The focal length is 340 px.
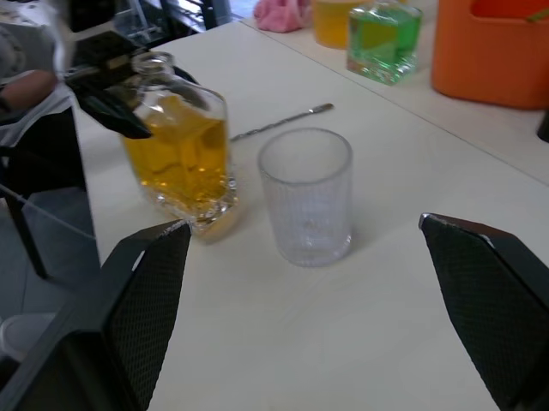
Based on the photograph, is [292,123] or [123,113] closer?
[123,113]

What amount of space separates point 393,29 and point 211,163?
1.038 feet

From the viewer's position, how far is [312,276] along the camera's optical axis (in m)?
0.275

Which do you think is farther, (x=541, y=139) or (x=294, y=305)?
(x=541, y=139)

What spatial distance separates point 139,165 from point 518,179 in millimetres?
355

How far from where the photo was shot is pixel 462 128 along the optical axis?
0.386 metres

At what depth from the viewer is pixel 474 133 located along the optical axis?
37.6 centimetres

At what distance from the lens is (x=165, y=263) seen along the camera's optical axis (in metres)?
0.080

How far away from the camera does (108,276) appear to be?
6.4 cm

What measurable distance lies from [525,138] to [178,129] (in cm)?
35.7

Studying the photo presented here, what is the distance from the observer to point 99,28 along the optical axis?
270mm

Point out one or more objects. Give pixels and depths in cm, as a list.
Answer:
- long spoon [283,119]: 45.1 cm

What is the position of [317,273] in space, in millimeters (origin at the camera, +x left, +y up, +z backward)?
(-36, -57, -276)

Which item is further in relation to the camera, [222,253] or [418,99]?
[418,99]

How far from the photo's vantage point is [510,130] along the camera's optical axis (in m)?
0.370

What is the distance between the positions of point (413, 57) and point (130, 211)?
1.418 feet

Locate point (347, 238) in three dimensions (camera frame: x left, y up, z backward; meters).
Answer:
(-0.062, -0.028, -0.280)

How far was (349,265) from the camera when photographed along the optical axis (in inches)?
10.92
